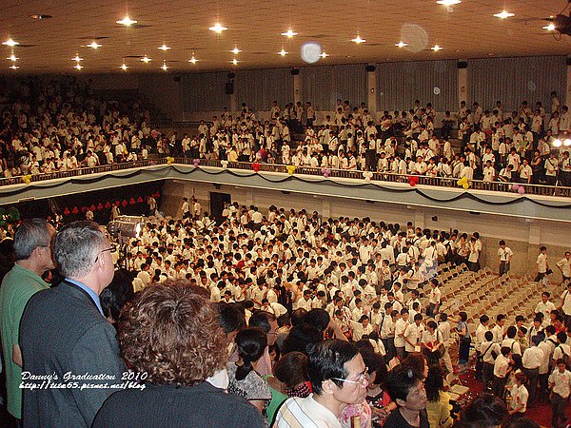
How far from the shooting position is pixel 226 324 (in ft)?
16.7

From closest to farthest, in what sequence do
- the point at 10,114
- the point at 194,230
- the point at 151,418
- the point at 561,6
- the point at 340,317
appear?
the point at 151,418 < the point at 561,6 < the point at 340,317 < the point at 194,230 < the point at 10,114

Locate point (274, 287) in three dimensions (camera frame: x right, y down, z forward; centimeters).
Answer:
(-24, 161, 1350)

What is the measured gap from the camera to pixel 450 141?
20.5 m

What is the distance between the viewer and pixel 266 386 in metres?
4.25

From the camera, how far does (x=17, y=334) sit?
3.15 meters

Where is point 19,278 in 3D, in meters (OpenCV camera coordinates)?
(-1.42, 0.34, 3.31)

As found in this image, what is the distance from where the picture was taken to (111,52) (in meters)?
16.0

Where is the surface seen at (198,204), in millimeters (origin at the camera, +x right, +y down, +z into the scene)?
(-3595, -413, 25609)

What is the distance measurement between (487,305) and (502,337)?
3.38m

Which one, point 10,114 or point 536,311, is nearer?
point 536,311

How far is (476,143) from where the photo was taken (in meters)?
19.1

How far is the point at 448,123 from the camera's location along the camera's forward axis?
21.1 meters

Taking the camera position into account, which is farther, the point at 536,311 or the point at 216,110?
the point at 216,110

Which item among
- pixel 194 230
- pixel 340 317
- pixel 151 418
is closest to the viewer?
pixel 151 418

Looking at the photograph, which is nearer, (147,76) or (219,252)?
(219,252)

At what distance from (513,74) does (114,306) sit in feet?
62.5

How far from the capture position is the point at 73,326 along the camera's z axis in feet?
7.82

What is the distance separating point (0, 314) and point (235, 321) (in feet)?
7.12

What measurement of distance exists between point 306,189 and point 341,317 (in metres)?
10.0

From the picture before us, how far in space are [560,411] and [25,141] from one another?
1871cm

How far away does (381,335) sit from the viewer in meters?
11.7

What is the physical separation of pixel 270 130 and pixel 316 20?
14004 millimetres
